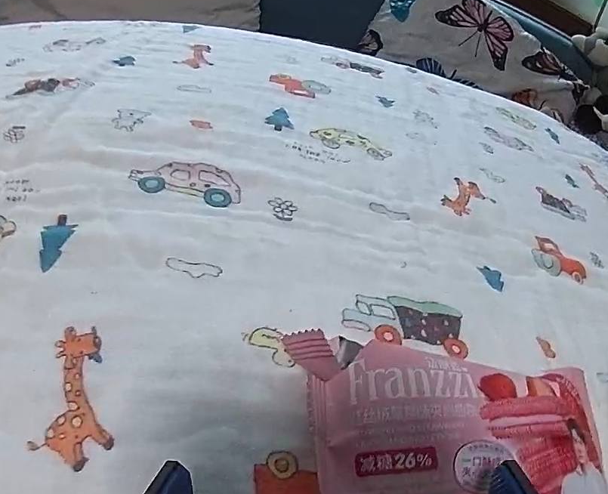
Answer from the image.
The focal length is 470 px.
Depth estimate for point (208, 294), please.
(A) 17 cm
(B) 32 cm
A
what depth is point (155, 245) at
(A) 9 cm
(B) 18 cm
B
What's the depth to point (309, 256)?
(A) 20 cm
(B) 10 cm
A
